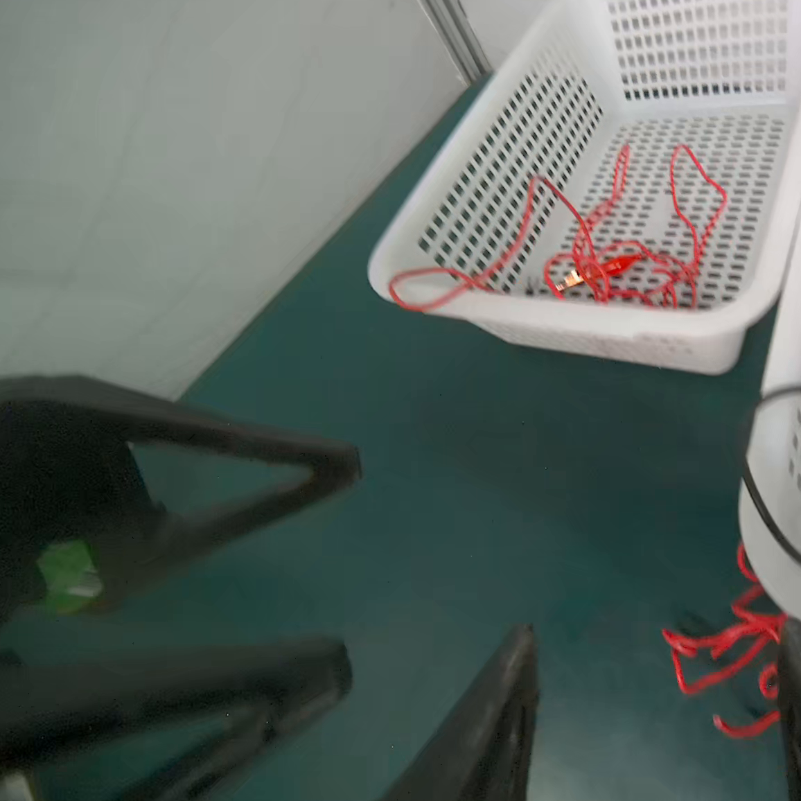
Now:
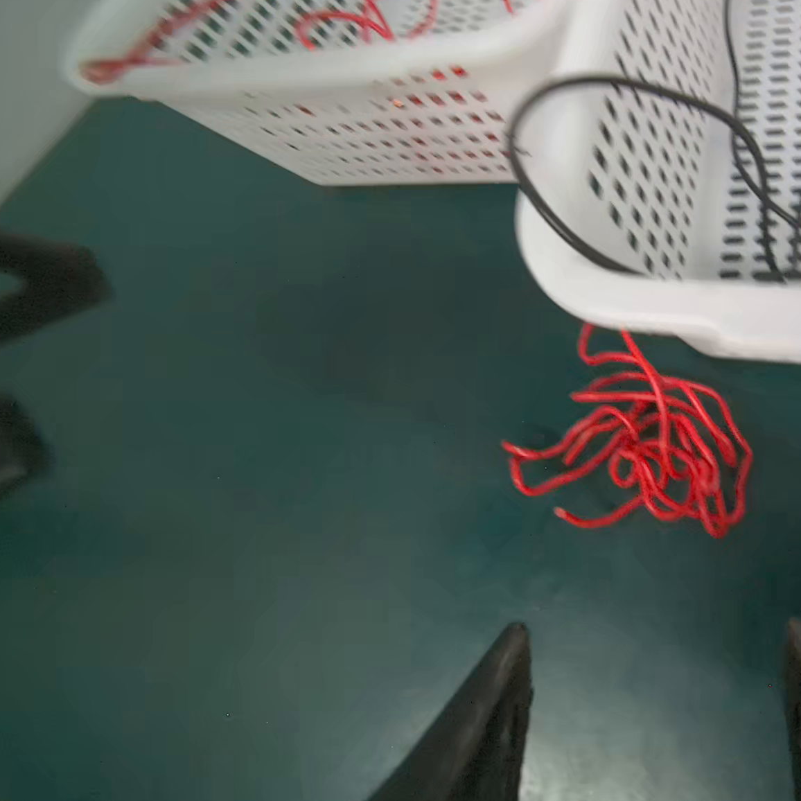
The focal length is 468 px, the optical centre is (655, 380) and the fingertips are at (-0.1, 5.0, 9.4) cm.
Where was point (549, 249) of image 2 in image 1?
[769, 553]
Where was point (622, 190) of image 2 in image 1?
out of view
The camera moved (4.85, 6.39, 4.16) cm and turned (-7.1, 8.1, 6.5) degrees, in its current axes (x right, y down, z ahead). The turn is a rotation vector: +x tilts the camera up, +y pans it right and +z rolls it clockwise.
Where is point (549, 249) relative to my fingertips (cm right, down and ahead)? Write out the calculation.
In image 1: (769, 553)
Lens distortion: small, but non-square pixels can throw off triangulation
Depth ≈ 12.7 cm
Right of the camera ≈ -2.9 cm
Down from the camera ≈ -3.3 cm
Offset = (right, down, depth) - fingertips = (-2.9, -3.3, 12.7) - (-0.1, 5.0, 9.4) = (-2.8, -8.3, 3.3) cm
Between the fingers? no
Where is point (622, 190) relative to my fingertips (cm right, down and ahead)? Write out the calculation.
In image 1: out of view, so can't triangulate
Depth ≈ 16.9 cm
Right of the camera ≈ -1.2 cm
Down from the camera ≈ -6.4 cm
Offset = (right, down, depth) - fingertips = (-1.2, -6.4, 16.9) - (-0.1, 5.0, 9.4) = (-1.1, -11.4, 7.5) cm
Between the fingers? no
